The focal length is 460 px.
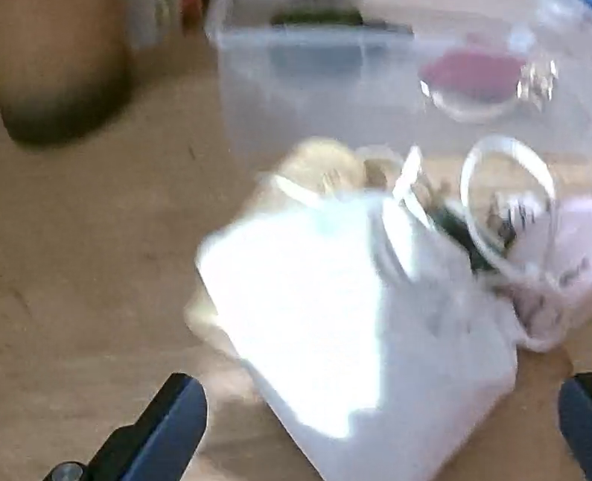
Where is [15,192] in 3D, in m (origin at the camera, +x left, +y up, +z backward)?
(0.154, 0.026, -0.214)

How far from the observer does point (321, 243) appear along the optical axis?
14.1 cm

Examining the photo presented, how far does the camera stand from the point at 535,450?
144mm

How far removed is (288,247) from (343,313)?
0.091 feet

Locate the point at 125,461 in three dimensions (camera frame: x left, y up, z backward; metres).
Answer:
(0.034, -0.041, -0.076)

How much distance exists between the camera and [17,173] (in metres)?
0.222

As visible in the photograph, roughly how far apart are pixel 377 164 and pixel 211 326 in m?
0.105

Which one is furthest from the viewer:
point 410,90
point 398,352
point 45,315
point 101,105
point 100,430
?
point 101,105

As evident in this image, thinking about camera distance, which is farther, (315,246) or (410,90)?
(410,90)

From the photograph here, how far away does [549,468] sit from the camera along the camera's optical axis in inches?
5.47

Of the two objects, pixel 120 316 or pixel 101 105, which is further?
pixel 101 105

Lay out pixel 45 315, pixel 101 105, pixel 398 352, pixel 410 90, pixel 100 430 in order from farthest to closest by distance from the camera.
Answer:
pixel 101 105 > pixel 410 90 > pixel 45 315 > pixel 100 430 > pixel 398 352

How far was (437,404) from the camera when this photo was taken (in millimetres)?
121

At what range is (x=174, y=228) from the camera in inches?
8.03

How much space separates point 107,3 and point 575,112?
26.3 cm

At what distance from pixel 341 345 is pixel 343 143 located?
0.134m

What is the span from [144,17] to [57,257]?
0.600 ft

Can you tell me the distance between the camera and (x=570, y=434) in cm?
8.8

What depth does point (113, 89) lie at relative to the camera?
0.236 metres

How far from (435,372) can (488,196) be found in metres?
0.136

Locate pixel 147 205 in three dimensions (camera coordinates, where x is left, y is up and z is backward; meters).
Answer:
(0.072, 0.017, -0.212)

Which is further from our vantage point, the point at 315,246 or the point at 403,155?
the point at 403,155

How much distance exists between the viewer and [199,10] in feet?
1.012
